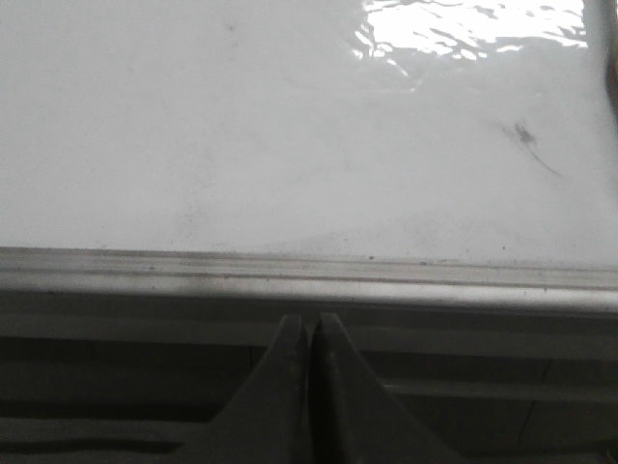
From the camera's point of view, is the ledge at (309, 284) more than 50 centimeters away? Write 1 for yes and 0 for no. 0
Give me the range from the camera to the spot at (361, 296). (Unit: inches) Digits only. 8.2
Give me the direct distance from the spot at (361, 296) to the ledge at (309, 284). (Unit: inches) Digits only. 0.9
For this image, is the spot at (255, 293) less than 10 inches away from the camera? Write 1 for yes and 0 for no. 1
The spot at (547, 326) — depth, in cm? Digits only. 21.2
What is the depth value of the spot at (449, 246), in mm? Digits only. 214
